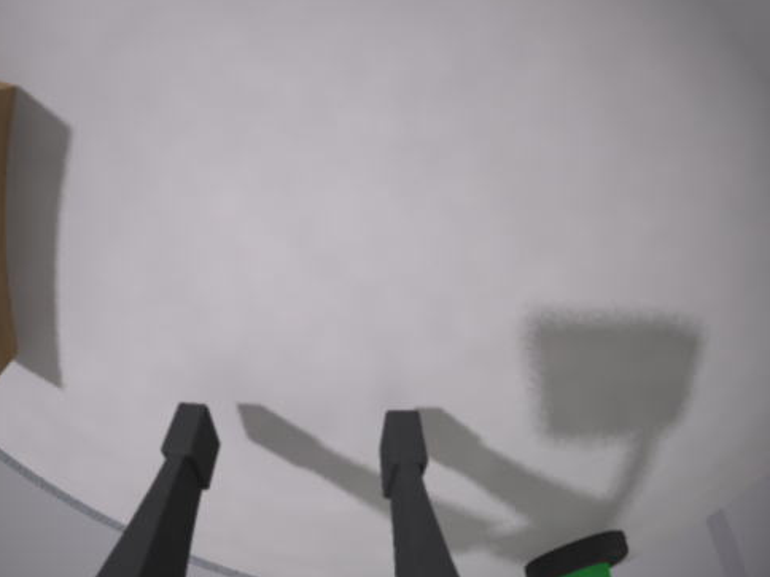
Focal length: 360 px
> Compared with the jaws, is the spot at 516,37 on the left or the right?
Right.
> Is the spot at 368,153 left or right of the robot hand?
Right.
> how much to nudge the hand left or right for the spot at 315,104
7 millimeters to the right.
